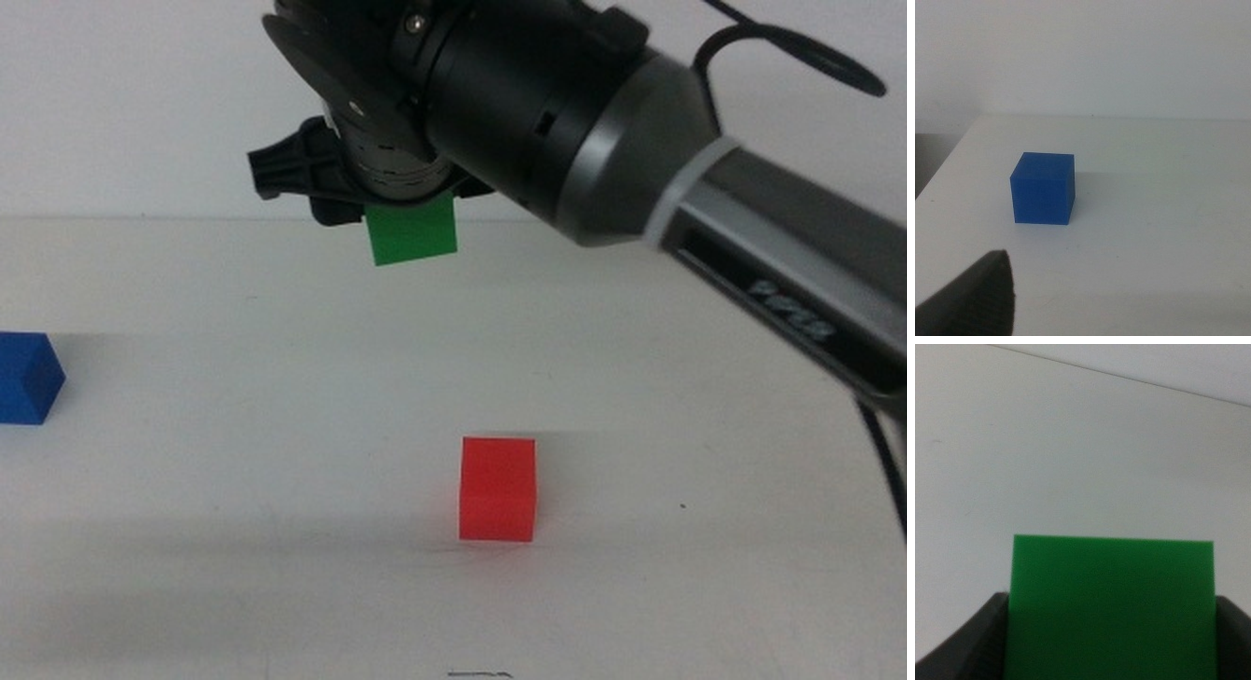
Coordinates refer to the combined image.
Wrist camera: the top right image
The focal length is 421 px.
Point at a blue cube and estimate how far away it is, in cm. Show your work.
Position in the image: (1042, 190)
Edge pixels: (1042, 153), (1042, 223)
Size in the image = 223 - 153 = 70 px
Physical size ≈ 6.9 cm
Distance from the camera = focal length * physical size / size in the image = 421 * 6.9 / 70 = 41.5 cm
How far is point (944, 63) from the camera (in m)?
0.616
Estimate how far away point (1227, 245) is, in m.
0.393
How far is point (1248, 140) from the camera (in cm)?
59.2
